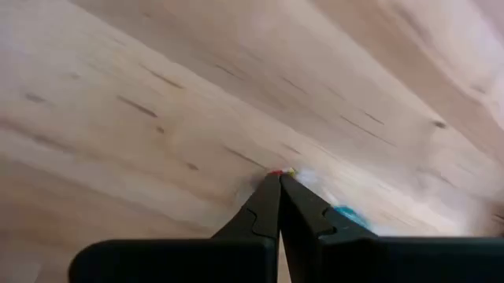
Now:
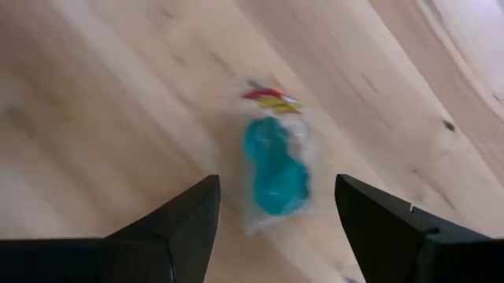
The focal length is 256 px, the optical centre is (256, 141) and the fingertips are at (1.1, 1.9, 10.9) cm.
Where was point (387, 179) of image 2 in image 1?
[396, 184]
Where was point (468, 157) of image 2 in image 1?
[459, 144]
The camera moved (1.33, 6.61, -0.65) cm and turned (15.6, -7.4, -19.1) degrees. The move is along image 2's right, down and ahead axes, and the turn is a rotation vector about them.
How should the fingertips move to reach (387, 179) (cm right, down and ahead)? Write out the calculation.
In image 1: (396, 184)
Lens distortion: small
Without the rotation = (396, 184) rotated by (-15.6, 7.4, 19.1) degrees = (423, 329)
Shift in y = 329 - 179 = 150 px
Pixels from centre = 329 - 141 = 188 px
Depth = (focal length * move down - pixels from centre * move ahead) / shift = (256 * 6.61 - 188 * (-0.65)) / 150 = (1692.16 - (-122.2)) / 150 = 1814.36 / 150 = 12.1 cm
Right of the camera = (x - centre x) * depth / focal length = (387 - 256) * 12.1 / 256 = 6.2 cm
Down from the camera = (y - centre y) * depth / focal length = (179 - 141) * 12.1 / 256 = 1.8 cm
Offset = (right, down, depth) - fingertips = (6.2, 1.8, 12.1) - (1.1, 1.9, 10.9) = (5.1, -0.1, 1.2) cm
Between the fingers? no
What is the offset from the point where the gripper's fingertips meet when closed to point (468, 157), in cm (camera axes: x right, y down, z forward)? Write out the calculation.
In image 1: (459, 144)
Lens distortion: small
Without the rotation = (459, 144) rotated by (-15.6, 7.4, 19.1) degrees = (512, 309)
Shift in y = 309 - 157 = 152 px
Pixels from centre = 309 - 141 = 168 px
Depth = (focal length * move down - pixels from centre * move ahead) / shift = (256 * 6.61 - 168 * (-0.65)) / 152 = (1692.16 - (-109.2)) / 152 = 1801.36 / 152 = 11.9 cm
Right of the camera = (x - centre x) * depth / focal length = (468 - 256) * 11.9 / 256 = 9.9 cm
Down from the camera = (y - centre y) * depth / focal length = (157 - 141) * 11.9 / 256 = 0.7 cm
Offset = (right, down, depth) - fingertips = (9.9, 0.7, 11.9) - (1.1, 1.9, 10.9) = (8.8, -1.2, 1.0) cm
Between the fingers? no
